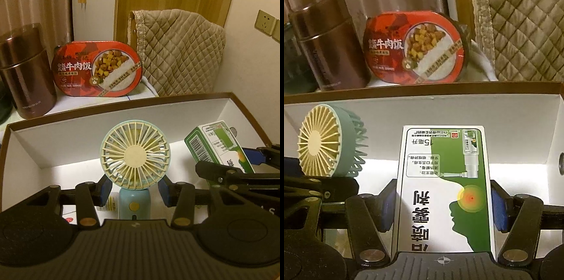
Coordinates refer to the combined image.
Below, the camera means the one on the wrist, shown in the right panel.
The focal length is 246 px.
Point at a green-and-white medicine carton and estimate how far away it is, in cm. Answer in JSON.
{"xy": [444, 188], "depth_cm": 12.1}
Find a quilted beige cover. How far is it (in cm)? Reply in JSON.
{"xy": [562, 41], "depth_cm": 42.8}
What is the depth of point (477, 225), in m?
0.109
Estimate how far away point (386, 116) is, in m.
0.251
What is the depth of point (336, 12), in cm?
35.4
